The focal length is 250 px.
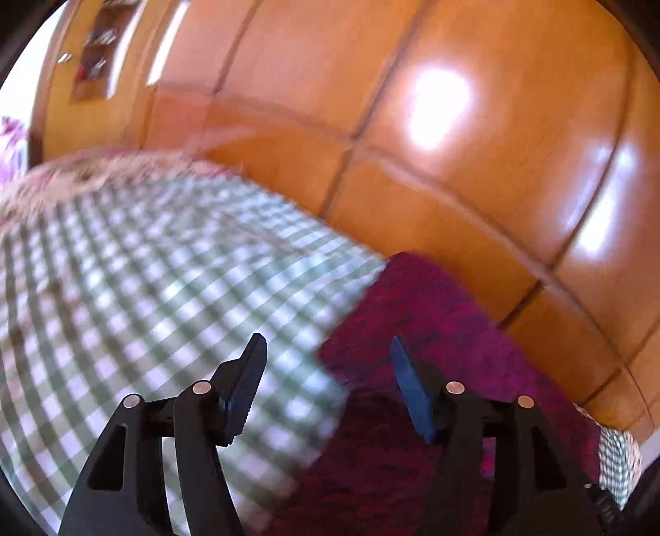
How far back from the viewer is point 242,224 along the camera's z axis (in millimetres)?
317

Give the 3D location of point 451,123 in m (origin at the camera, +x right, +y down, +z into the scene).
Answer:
(0.179, -0.225, 0.299)

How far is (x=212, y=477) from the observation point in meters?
0.04

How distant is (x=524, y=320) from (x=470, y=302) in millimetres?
243

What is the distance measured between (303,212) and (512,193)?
347mm

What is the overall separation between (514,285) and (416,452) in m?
0.33

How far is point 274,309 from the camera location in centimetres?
22.1

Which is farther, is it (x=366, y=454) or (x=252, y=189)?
(x=252, y=189)

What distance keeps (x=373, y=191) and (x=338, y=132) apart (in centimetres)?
11.9

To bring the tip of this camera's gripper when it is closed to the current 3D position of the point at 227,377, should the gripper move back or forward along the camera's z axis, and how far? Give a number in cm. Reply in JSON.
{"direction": "back", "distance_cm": 5.3}

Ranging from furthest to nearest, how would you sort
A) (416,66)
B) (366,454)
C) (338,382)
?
(416,66) → (338,382) → (366,454)

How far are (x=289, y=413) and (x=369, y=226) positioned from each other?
0.33 m

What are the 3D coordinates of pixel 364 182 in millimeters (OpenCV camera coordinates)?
(56, -152, 397)

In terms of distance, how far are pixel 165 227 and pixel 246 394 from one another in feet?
0.79

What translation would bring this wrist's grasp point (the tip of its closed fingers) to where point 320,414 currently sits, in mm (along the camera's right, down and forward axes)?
(-7, 65, 32)

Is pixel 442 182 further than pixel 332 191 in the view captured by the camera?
No

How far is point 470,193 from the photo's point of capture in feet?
1.08

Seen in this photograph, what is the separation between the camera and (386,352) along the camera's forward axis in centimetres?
17.4

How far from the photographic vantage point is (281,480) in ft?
0.37

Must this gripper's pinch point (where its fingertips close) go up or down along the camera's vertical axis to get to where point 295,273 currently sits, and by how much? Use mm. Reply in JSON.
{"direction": "up", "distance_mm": 36}

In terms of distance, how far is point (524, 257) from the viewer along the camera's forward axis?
0.32 meters

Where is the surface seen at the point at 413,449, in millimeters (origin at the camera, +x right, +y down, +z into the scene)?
(59, 125, 145)

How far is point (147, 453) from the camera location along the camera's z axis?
0.145 feet

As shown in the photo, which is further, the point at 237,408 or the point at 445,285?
the point at 445,285

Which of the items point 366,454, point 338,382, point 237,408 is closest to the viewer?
point 237,408

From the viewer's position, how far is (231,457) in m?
0.11

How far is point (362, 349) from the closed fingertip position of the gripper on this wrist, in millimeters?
55
